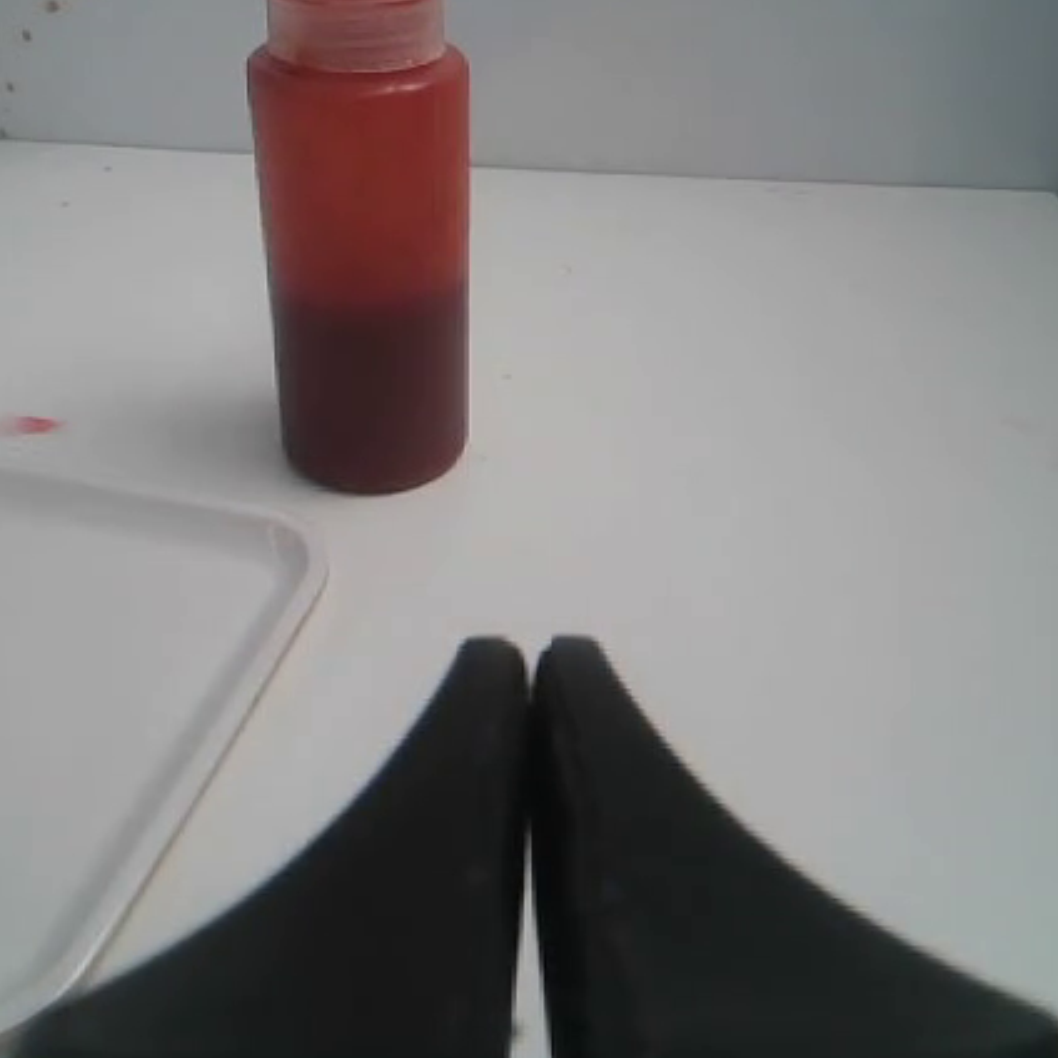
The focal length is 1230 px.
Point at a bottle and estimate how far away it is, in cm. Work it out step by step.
Pixel: (353, 83)
Edge pixels: (260, 195), (467, 195)
Span in the image = 467 − 260 = 207 px
Real span ≈ 6.8 cm
Distance from the camera = focal length × real span / span in the image = 1230 × 6.8 / 207 = 40.4 cm
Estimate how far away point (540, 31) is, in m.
0.67
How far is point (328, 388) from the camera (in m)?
0.43
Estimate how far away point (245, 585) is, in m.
0.40
